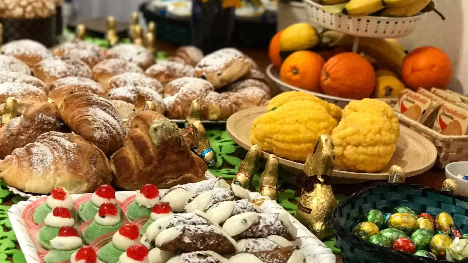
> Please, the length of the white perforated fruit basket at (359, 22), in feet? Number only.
0.6
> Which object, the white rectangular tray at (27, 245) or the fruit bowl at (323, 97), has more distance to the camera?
fruit bowl
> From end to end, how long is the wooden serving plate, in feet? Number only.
1.0
